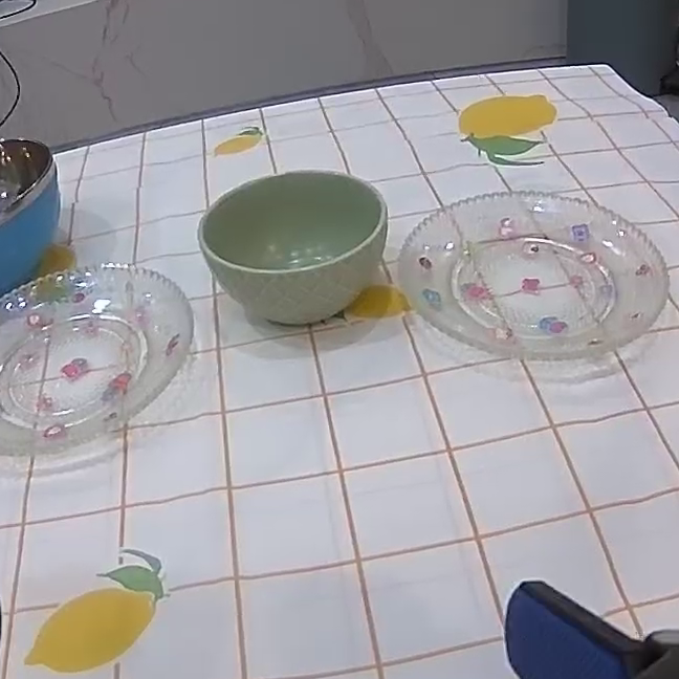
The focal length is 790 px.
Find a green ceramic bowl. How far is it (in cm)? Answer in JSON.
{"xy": [294, 243], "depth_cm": 45.1}
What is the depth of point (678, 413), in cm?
33.9
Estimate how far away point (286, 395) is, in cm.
39.3
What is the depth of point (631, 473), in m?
0.322
